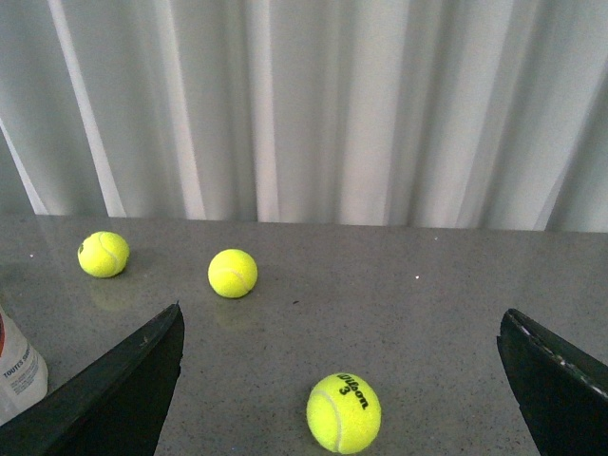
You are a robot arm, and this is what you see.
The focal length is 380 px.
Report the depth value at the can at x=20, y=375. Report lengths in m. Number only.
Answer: 0.343
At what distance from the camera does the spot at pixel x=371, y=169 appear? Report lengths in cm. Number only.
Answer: 68.1
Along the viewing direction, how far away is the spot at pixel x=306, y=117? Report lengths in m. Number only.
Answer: 0.641
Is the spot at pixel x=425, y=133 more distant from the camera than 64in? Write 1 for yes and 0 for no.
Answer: 0
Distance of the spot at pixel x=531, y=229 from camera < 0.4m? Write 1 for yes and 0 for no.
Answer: 0
